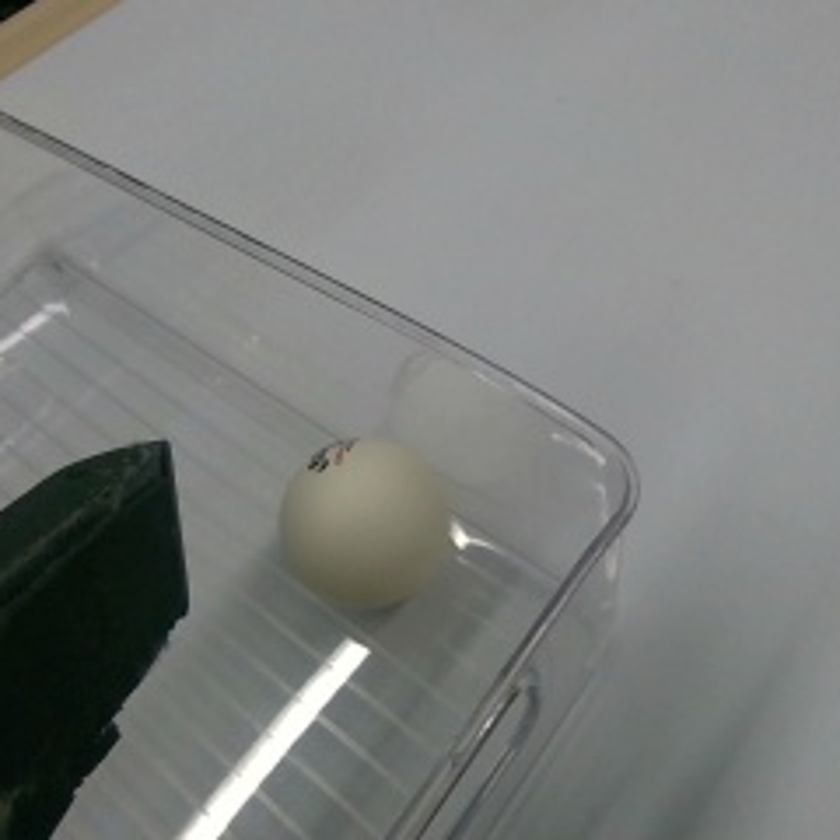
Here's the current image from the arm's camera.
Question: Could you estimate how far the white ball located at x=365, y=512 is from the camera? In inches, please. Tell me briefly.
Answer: The camera sees the white ball located at x=365, y=512 at a depth of 6.7 in.

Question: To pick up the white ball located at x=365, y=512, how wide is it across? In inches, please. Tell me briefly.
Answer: The real-world width of the white ball located at x=365, y=512 is close to 1.5 in.

